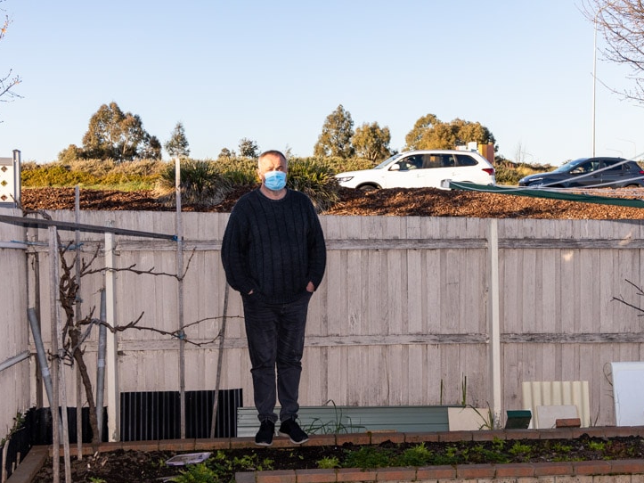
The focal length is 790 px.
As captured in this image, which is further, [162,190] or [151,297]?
[162,190]

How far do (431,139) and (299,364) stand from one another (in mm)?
38452

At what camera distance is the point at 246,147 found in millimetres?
38167

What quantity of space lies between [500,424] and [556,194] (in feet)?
6.52

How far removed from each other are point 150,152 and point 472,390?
135ft

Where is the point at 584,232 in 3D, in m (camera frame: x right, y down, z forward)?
(2.26, -0.08, 6.73)

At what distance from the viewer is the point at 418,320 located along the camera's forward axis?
6.67m

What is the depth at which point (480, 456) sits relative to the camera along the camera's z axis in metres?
5.42

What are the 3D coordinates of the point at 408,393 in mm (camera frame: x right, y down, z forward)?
(729, 1279, 6683)

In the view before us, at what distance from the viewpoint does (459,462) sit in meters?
5.35

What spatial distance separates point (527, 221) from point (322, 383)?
7.20ft

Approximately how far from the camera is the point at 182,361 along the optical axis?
6171 mm

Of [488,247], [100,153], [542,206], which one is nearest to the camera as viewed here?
[488,247]

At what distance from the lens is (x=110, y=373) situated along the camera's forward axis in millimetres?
6385

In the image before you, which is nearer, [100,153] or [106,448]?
[106,448]

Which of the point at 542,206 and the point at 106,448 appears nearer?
the point at 106,448

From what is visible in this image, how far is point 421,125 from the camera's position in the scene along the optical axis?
44.7 m

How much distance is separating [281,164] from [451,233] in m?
1.82

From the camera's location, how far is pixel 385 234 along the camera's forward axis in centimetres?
664

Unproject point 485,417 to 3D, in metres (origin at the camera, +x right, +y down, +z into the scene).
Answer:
(1.38, 1.49, 6.69)

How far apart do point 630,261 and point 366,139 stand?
34497 millimetres

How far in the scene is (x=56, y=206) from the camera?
11.4 meters

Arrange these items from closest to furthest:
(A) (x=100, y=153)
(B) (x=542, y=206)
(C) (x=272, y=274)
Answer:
(C) (x=272, y=274), (B) (x=542, y=206), (A) (x=100, y=153)
